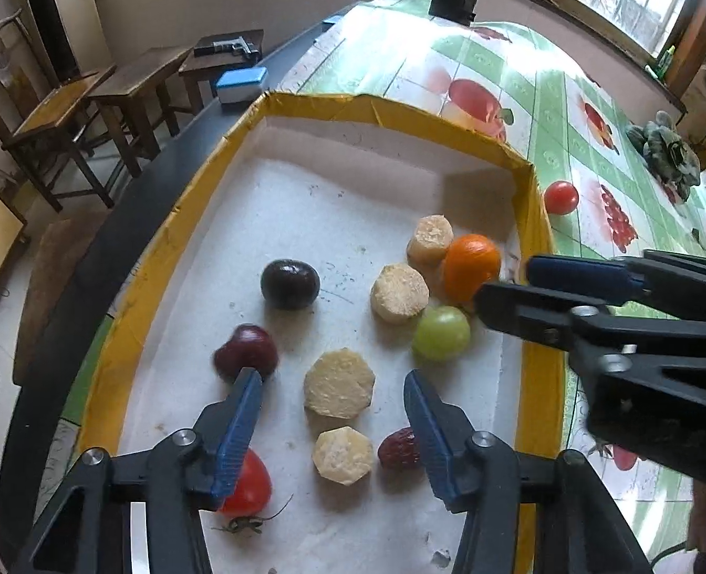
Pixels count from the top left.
Prompt: How much distance separates the camera from the spot at [323, 42]? (Unit: cm) Round it.
Response: 23 centimetres

Prompt: The spot at [350, 490] nearer to the lens than the spot at [528, 323]?
Response: nope

Prompt: Check whether the distance from the camera to the spot at [90, 262] is below 7 centimetres.
Response: nope

